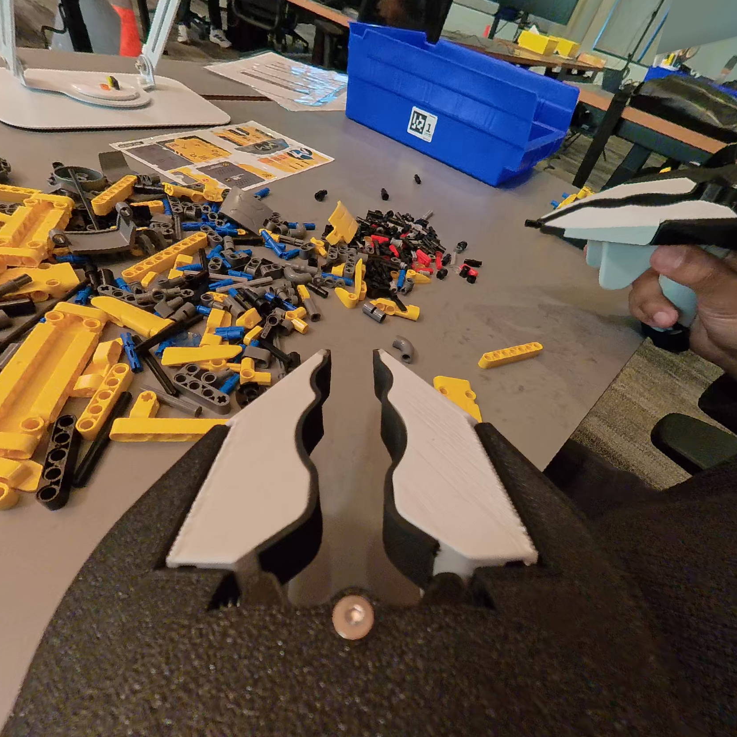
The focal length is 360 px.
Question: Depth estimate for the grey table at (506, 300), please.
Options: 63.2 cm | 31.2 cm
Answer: 31.2 cm

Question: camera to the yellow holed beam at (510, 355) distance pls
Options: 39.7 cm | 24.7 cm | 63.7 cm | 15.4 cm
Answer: 24.7 cm

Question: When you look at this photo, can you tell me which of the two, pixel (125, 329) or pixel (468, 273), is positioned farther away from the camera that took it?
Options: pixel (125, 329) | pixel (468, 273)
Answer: pixel (468, 273)

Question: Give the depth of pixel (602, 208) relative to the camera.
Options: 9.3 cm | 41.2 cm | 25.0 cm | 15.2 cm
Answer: 25.0 cm

